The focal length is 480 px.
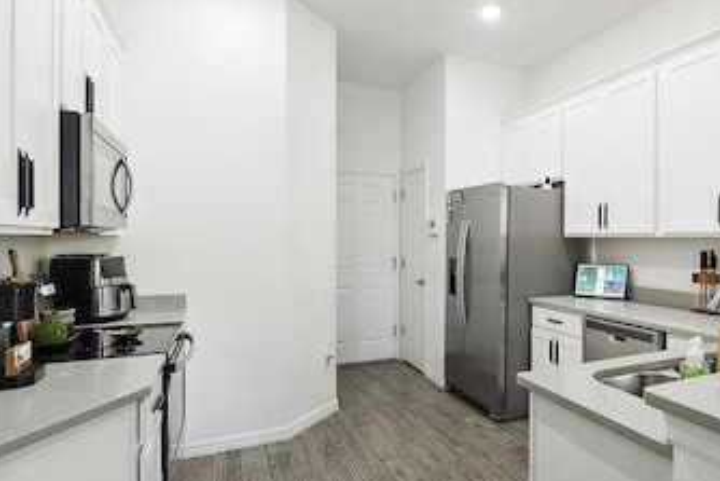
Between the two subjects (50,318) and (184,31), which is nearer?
(50,318)

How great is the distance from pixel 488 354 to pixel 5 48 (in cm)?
312

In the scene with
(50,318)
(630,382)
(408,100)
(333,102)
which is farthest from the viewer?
(408,100)

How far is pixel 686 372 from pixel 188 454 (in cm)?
289

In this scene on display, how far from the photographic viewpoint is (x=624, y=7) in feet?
9.95

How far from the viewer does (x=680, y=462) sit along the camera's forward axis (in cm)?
83

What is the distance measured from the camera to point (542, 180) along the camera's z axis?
12.3ft

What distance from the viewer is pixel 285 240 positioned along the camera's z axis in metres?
3.38

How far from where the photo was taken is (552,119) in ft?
11.7

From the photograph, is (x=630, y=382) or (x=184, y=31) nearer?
(x=630, y=382)

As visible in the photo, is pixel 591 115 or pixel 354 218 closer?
pixel 591 115

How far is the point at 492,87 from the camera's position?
14.1 ft

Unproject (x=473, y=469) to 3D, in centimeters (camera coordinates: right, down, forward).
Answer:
(70, 132, 271)

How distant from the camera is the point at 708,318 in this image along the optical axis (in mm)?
2336

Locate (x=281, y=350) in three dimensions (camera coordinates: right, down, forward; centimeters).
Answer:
(-44, 72, 339)

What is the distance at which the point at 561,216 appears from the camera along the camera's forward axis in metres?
3.53

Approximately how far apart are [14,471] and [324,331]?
260 centimetres

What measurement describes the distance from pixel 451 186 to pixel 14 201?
3.17 m

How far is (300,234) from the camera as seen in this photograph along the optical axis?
11.8ft

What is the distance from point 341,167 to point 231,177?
202cm

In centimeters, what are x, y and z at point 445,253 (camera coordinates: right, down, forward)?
(84, 11, 425)

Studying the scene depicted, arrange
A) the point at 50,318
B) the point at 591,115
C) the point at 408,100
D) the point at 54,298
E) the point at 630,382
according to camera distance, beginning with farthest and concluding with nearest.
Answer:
the point at 408,100, the point at 591,115, the point at 54,298, the point at 50,318, the point at 630,382

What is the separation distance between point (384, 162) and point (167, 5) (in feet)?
8.49
